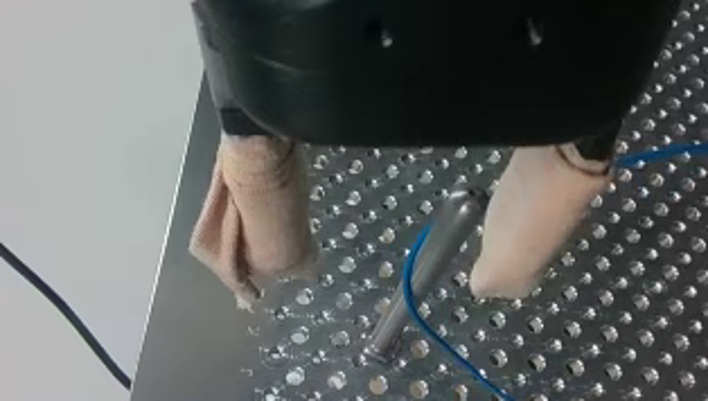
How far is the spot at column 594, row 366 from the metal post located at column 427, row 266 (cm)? approx 16.1 cm
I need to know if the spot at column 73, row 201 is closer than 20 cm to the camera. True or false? False
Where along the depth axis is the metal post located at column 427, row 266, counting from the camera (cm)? It's roughly 23.4 cm from the lens.
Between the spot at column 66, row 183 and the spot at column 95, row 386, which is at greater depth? The farther one is the spot at column 66, row 183.
